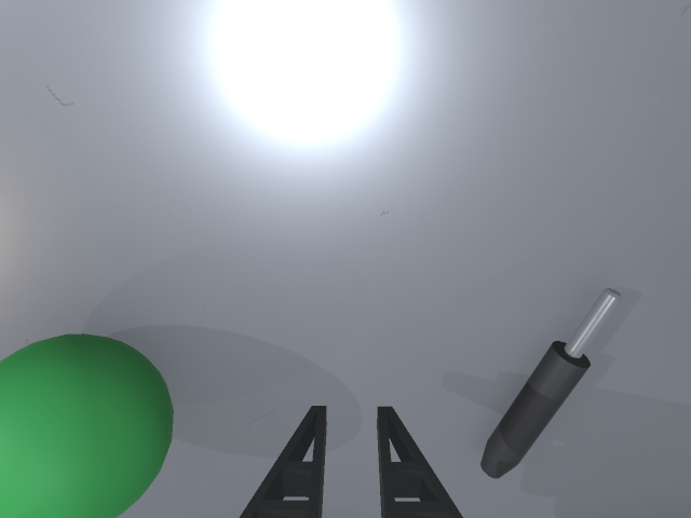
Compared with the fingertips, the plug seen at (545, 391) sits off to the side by 5cm right.
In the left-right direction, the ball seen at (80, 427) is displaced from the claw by 5cm left.
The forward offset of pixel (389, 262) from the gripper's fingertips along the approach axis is 2cm.
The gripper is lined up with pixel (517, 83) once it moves 3cm right and 6cm up.
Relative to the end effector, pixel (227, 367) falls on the left.
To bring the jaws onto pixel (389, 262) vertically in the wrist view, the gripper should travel 2cm up.
